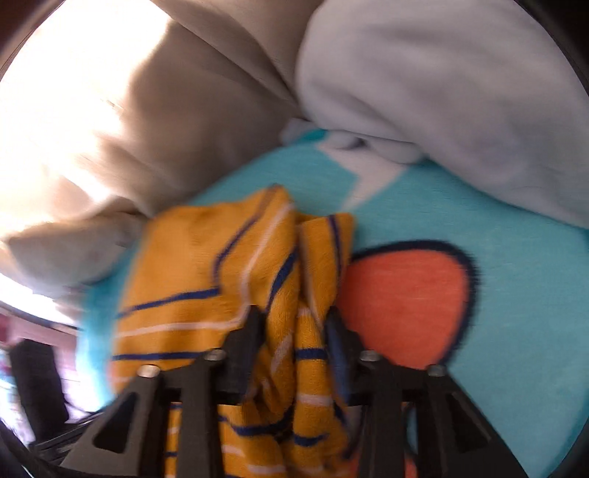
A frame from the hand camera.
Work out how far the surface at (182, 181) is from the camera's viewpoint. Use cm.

Approximately 28.9 centimeters.

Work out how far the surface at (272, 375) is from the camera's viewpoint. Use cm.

Approximately 8.8 centimeters.

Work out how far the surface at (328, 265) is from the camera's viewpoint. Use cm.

Approximately 11.5 centimeters.

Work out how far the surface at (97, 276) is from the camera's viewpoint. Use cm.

Approximately 32.1 centimeters.

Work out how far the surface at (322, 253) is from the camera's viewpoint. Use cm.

Approximately 11.8 centimeters.

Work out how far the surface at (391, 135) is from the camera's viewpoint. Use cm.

Approximately 12.0 centimeters.

